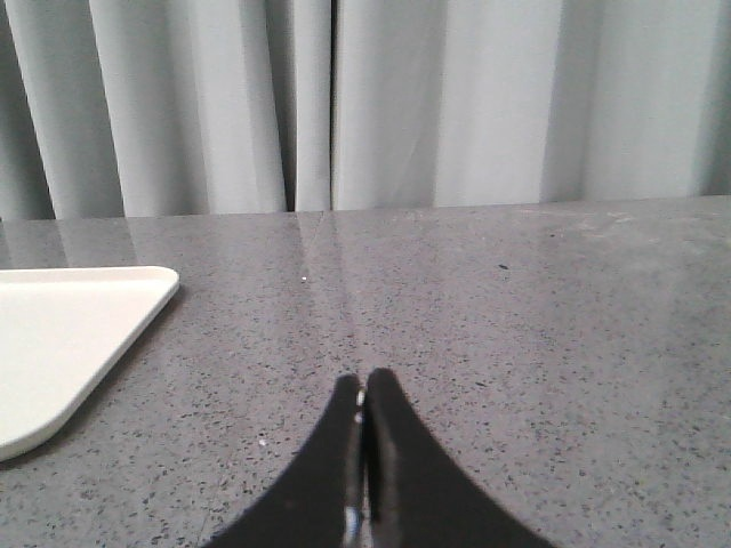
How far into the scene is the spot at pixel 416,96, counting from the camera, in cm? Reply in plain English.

In this image, the depth of the spot at pixel 416,96 is roughly 62.7 centimeters.

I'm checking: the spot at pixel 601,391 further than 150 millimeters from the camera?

yep

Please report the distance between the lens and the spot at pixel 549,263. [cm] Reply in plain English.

In this image, the depth of the spot at pixel 549,263 is roughly 46.1 centimeters.

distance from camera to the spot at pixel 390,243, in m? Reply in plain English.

The estimated depth of the spot at pixel 390,243 from the camera is 0.524 meters.

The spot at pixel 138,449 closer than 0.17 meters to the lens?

nope

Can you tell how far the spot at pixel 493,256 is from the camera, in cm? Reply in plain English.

Measured from the camera, the spot at pixel 493,256 is 48.1 centimeters away.

